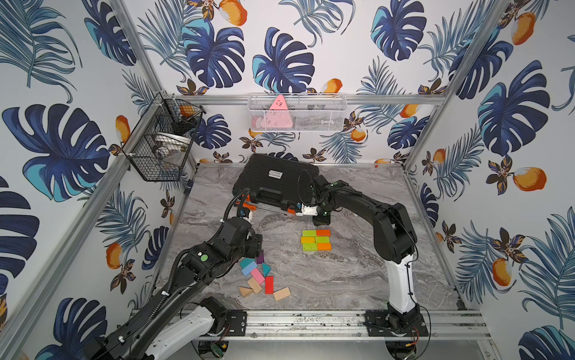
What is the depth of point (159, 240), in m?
0.96
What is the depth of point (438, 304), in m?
0.81
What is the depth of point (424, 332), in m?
0.74
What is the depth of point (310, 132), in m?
0.94
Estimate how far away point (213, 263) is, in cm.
49.0
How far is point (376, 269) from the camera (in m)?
0.88
